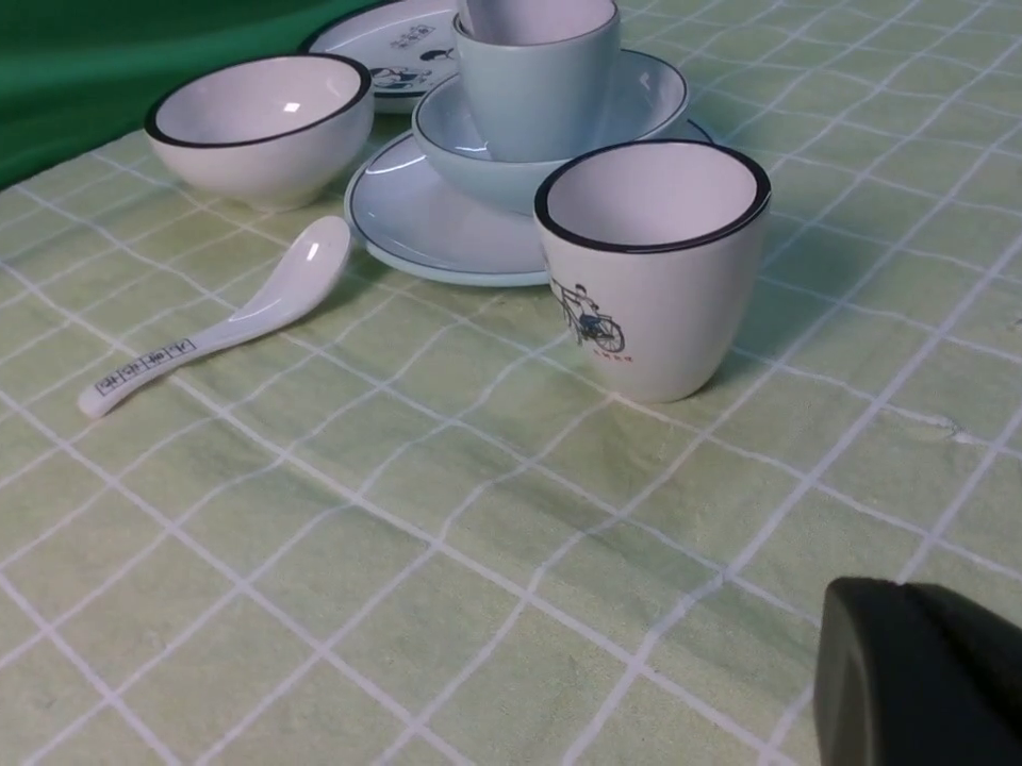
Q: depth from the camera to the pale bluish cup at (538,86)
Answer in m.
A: about 0.408 meters
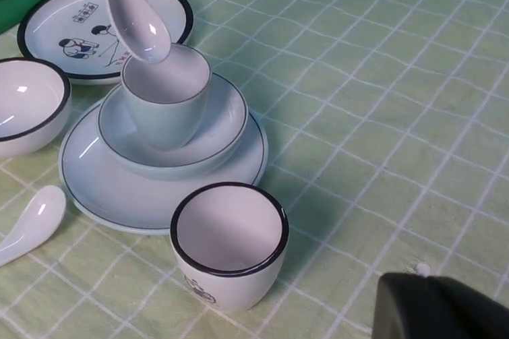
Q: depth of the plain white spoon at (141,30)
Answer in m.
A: about 0.465 meters
